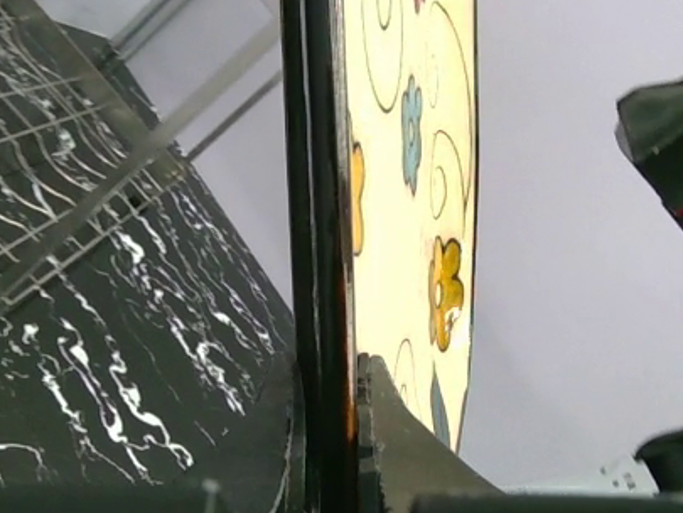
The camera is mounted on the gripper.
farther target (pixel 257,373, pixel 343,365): pixel 257,373
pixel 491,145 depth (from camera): 89.5 centimeters
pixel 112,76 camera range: 95.4 centimeters
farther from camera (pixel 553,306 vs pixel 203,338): pixel 553,306
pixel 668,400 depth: 87.8 centimeters
